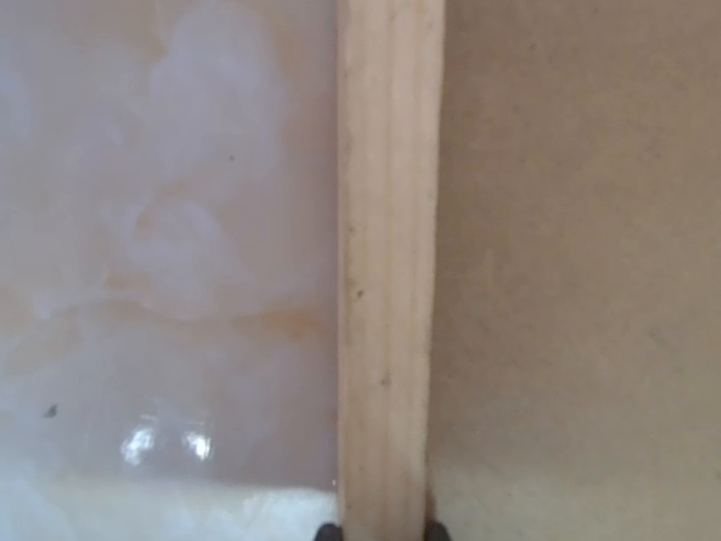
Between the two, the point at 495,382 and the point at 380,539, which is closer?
the point at 380,539

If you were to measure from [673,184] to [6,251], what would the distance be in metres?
0.129

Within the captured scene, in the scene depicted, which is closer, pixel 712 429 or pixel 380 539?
pixel 380 539

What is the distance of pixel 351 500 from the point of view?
0.261ft

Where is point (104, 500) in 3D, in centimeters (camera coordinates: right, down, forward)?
(-5.5, 4.7, 10.4)

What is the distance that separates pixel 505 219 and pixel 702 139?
0.041 m

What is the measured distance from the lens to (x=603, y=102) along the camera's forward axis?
8.9 cm

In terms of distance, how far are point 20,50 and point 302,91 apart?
4.8 cm

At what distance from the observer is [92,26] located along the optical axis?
0.276 ft

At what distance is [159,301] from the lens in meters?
0.096

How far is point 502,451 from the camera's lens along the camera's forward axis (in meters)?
0.107

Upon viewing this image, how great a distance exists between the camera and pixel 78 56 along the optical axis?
0.085m

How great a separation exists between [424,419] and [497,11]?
0.069 m

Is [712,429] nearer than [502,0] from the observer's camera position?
No

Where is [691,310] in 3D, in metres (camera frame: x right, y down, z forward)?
(0.071, 0.008, 0.099)

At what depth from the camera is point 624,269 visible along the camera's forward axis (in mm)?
96

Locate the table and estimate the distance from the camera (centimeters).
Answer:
(8,223), 9.0 centimeters

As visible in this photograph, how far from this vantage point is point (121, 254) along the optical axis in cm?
9.3
